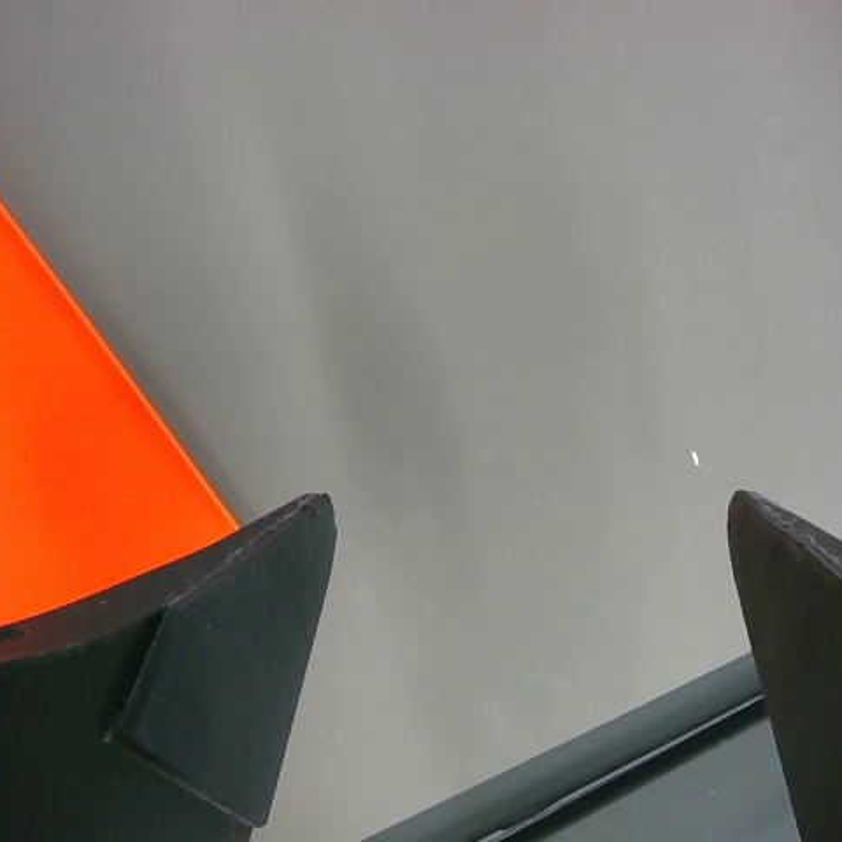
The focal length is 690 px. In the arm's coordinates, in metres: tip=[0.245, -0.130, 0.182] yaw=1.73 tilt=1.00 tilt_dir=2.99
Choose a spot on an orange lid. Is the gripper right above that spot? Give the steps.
Orange lid: pixel (81, 495)
Where the gripper would land: (371, 488)
Gap right in the picture: about -0.109 m
Gap up in the picture: about 0.000 m
Picture right, in the arm's axes = (cos(yaw), sin(yaw)) = (cos(1.73), sin(1.73)) = (-0.159, 0.987)
Picture up, in the arm's axes = (-sin(yaw), cos(yaw)) = (-0.987, -0.159)
Move = gap right * picture right + gap up * picture up = -0.109 * (-0.159, 0.987) + 0.000 * (-0.987, -0.159) = (0.017, -0.108) m
New position = tip + move = (0.245, -0.130) + (0.017, -0.108) = (0.262, -0.238) m
Length of the move = sqrt(0.017^2 + (-0.108)^2) = 0.109 m
Lined up (within 0.02 m)? 0.109 >= 0.02, so no
